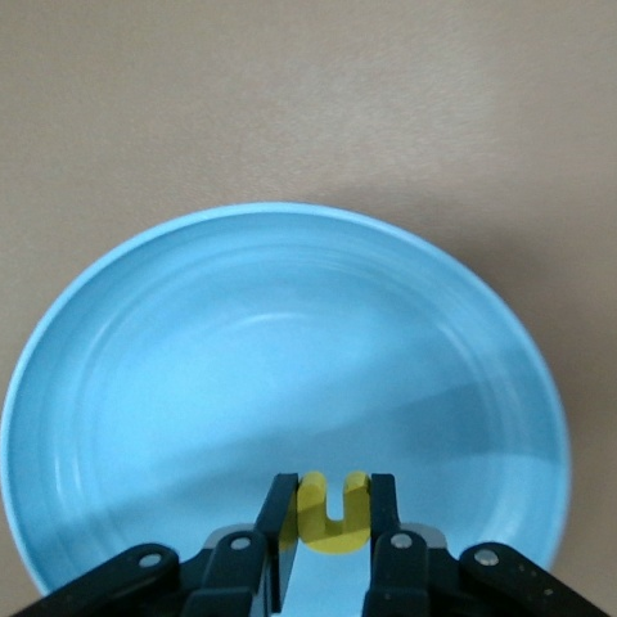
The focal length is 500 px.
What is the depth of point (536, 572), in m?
0.104
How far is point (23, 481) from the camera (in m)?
0.176
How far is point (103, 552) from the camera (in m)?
0.190
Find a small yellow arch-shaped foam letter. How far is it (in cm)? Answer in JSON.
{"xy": [329, 536], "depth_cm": 14.1}
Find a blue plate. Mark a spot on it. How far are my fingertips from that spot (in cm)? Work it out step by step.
Where the fingertips would meet: at (332, 502), depth ~ 16.4 cm
Blue plate: at (252, 341), depth ~ 18.1 cm
Forward = object depth - fingertip depth = 18.1 - 16.4 = 1.7 cm
Right of the fingertips ~ -3.0 cm
Down from the fingertips ~ -5.2 cm
Straight-line distance = sqrt(forward**2 + right**2 + down**2) = sqrt(1.7**2 + (-3.0)**2 + (-5.2)**2) = 6.2 cm
